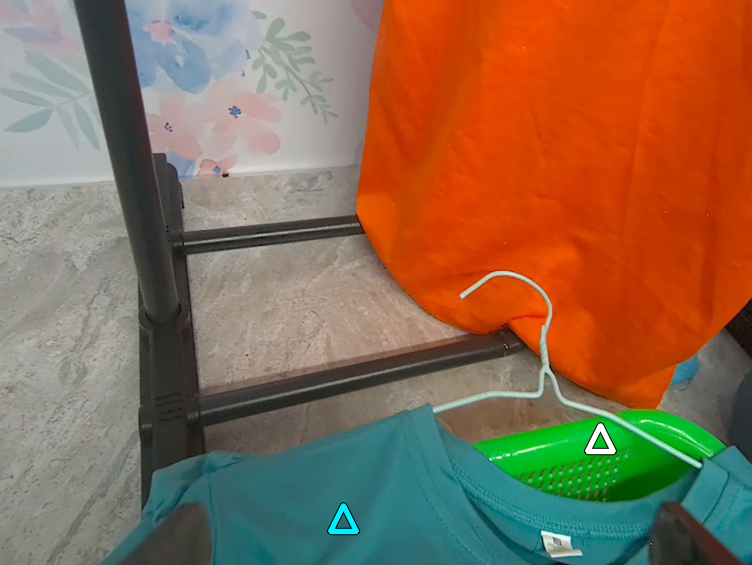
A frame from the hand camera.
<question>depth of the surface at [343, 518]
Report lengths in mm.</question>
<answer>246</answer>
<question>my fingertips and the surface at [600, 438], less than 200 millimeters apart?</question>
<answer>No.</answer>
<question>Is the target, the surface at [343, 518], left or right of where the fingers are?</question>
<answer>left</answer>
